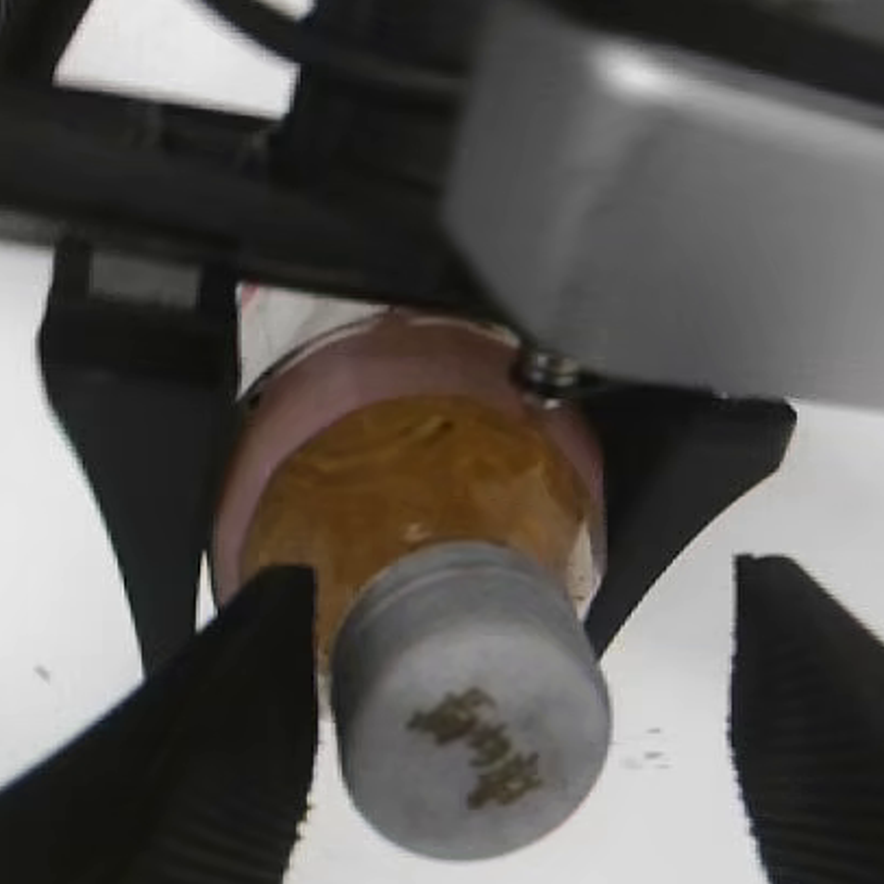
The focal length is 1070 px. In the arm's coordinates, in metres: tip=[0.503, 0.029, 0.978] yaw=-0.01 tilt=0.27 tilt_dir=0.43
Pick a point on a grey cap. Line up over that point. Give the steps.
Grey cap: at (475, 702)
Spot straight below the gripper: (532, 644)
Gap right in the picture ~ -0.009 m
Gap up in the picture ~ 0.002 m
Picture right, in the arm's axes = (cos(yaw), sin(yaw)) = (cos(-0.01), sin(-0.01)) = (1.000, -0.010)
Picture up, in the arm's axes = (-sin(yaw), cos(yaw)) = (0.010, 1.000)
Move = gap right * picture right + gap up * picture up = -0.009 * (1.000, -0.010) + 0.002 * (0.010, 1.000) = (-0.009, 0.002) m
Target = tip + move = (0.503, 0.029) + (-0.009, 0.002) = (0.494, 0.031) m
Distance to move = sqrt((-0.009)**2 + 0.002**2) = 0.009 m
Lined up before moving (within 0.02 m)? 0.009 < 0.02, so yes
